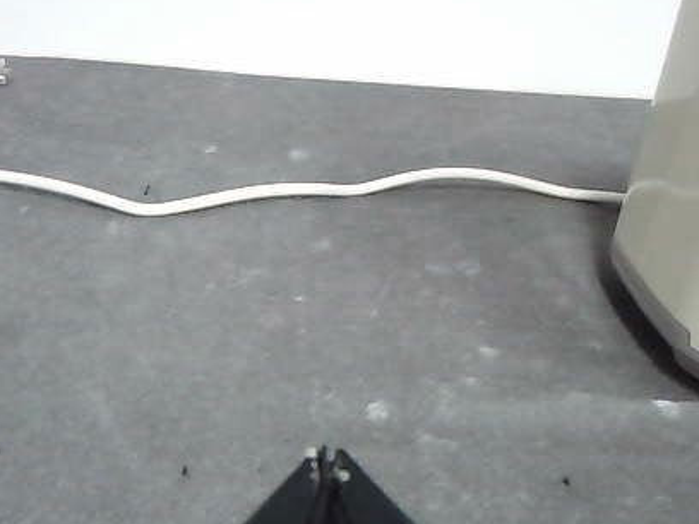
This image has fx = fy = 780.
From the lens, point [591, 149] is about 0.634 m away.
Point [52, 283] and point [11, 353] sit about 0.062 m from each other.
A straight line from point [591, 149] to point [107, 483] would be 0.484 m long.
The distance between the lens and point [203, 137] is 0.595 m.
Between point [52, 283] and point [107, 483], the more distant from the lens is point [52, 283].
